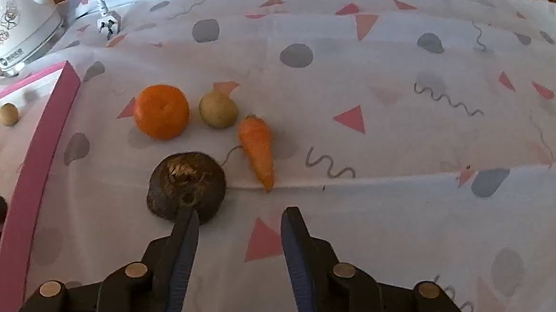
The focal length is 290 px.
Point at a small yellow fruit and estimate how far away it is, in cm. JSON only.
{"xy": [217, 111], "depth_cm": 20.4}
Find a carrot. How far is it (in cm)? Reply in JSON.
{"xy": [254, 134], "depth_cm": 18.7}
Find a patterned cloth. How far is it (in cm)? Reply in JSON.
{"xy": [447, 121], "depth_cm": 18.4}
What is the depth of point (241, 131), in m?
0.193
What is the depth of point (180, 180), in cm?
16.1
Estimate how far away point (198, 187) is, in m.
0.158
